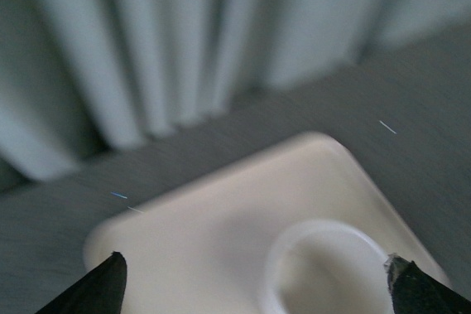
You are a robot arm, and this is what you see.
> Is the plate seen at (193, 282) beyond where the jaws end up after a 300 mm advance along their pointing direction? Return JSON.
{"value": false}
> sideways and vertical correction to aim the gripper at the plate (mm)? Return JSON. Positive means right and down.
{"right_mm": -41, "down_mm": 176}
